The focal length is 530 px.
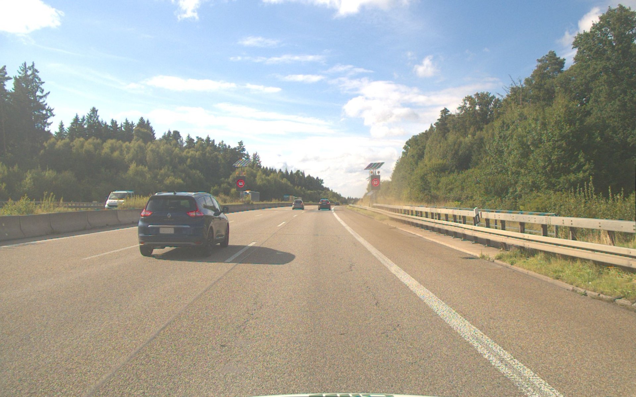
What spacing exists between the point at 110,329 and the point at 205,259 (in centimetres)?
744

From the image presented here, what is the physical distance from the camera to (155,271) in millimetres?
11597

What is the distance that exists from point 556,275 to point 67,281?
9.31m

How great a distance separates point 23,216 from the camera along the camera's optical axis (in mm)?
20326

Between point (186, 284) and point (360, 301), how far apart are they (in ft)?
10.7

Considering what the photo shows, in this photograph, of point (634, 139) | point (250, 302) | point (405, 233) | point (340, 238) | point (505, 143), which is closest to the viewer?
point (250, 302)

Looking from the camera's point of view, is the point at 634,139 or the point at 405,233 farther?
the point at 634,139

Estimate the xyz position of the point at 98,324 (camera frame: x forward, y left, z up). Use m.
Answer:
(6.52, 2.74, -1.50)

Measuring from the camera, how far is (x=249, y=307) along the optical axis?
765 cm

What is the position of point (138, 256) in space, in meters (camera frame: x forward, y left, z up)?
(14.18, 4.90, -1.55)

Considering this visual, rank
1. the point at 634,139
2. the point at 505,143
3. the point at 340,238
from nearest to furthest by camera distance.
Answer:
the point at 340,238
the point at 505,143
the point at 634,139

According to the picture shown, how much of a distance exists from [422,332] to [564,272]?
18.5 feet

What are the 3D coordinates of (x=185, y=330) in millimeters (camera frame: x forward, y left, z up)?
(6200, 1601, -1499)

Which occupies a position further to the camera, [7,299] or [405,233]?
[405,233]

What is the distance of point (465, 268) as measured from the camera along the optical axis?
12.4 meters

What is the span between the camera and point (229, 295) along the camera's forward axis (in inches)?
338

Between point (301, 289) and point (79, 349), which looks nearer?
point (79, 349)

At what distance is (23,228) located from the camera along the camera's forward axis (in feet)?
63.8

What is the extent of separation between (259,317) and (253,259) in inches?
269

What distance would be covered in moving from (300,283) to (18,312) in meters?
4.60

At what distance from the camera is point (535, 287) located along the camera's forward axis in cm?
974

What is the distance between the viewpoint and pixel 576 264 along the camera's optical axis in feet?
35.3

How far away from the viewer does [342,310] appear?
7.40 metres
